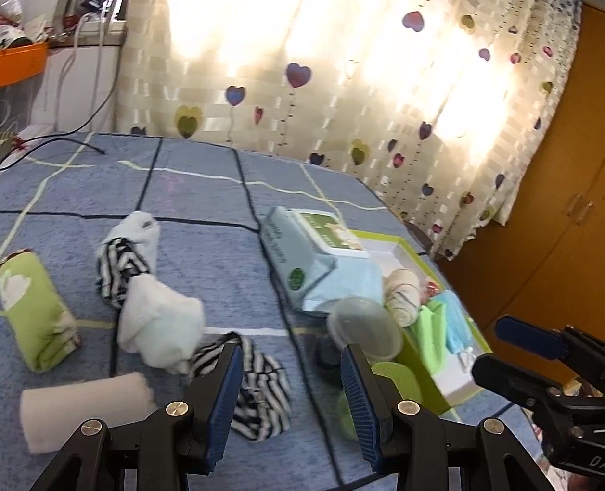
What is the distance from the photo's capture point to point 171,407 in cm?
7.2

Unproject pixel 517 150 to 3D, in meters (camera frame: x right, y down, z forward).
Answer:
(0.775, -0.364, 0.822)

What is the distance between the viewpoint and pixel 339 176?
0.72m

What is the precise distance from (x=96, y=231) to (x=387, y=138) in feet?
2.41

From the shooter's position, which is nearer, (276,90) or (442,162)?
(276,90)

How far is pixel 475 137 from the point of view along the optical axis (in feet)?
2.77

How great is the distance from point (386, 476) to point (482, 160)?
1.03 meters

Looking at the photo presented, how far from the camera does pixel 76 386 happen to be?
0.444 ft

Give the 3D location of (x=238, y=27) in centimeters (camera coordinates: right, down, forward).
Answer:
(-12.7, -47.0, 49.4)

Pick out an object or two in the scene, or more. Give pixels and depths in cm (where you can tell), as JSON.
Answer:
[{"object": "green rolled towel", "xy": [35, 310], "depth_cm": 15.1}, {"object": "beige roll", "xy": [84, 409], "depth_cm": 12.6}, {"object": "white sock", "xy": [162, 325], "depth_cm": 19.0}, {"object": "cable", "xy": [59, 138]}, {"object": "crumpled striped sock", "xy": [259, 398], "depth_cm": 18.8}]

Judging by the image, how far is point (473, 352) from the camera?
35.2 centimetres

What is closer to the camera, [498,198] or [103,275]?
[103,275]

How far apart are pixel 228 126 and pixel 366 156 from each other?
0.40 metres

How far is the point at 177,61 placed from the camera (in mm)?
493

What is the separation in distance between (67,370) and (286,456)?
18.2cm

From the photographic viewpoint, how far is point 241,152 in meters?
0.61

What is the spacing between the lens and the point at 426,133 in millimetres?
882

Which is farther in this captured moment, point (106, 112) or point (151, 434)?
point (106, 112)
